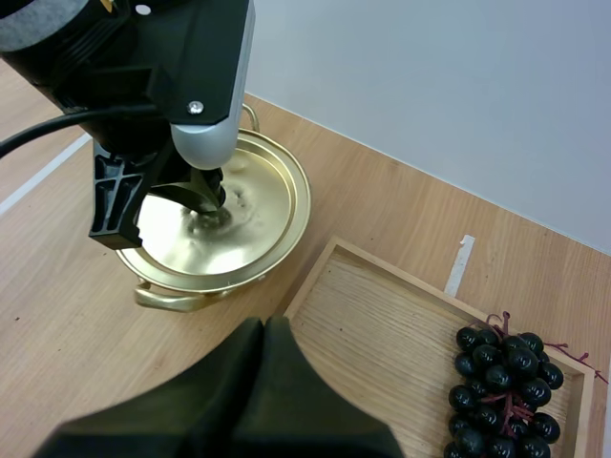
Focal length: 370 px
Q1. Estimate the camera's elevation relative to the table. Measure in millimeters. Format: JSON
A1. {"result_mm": 343}

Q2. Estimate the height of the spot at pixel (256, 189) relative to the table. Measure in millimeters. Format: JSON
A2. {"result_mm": 72}

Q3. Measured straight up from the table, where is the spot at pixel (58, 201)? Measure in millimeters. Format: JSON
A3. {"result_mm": 0}

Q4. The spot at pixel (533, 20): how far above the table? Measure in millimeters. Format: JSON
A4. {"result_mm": 196}

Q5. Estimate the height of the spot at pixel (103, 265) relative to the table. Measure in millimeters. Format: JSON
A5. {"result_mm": 0}

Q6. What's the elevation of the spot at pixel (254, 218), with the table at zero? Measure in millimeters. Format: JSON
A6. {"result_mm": 73}

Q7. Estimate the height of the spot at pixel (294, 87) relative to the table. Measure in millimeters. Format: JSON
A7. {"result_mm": 42}

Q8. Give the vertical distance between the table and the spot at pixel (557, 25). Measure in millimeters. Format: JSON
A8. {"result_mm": 198}

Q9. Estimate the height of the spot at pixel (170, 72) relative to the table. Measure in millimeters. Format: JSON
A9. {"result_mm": 237}

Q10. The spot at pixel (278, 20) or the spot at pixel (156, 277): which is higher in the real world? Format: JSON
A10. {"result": "spot at pixel (278, 20)"}

